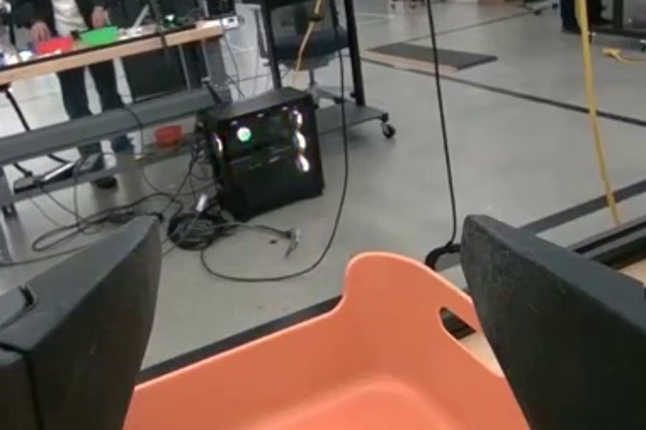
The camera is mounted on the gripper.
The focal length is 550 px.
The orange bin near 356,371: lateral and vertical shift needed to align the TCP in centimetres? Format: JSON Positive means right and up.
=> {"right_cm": 4.5, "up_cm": -17.7}
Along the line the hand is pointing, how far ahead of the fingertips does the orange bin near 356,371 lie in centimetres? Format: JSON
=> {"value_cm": 15.3}
